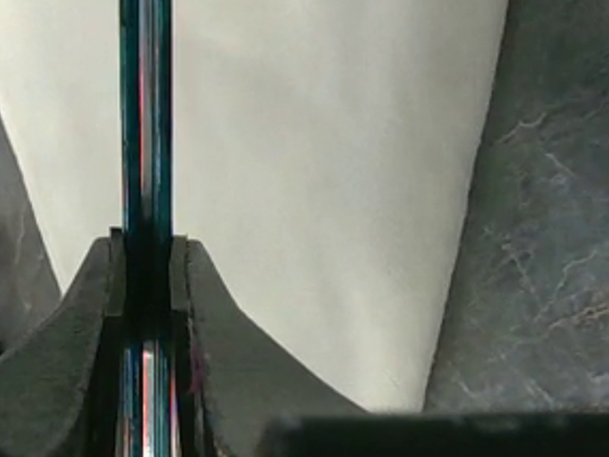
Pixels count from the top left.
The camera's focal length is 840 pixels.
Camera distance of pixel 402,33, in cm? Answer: 18.8 centimetres
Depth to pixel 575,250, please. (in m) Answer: 0.176 metres
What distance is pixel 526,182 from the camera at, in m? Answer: 0.180 metres
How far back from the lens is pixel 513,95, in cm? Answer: 17.6 centimetres
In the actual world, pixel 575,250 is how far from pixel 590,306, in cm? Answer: 1.1 centimetres
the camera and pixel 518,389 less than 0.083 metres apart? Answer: no
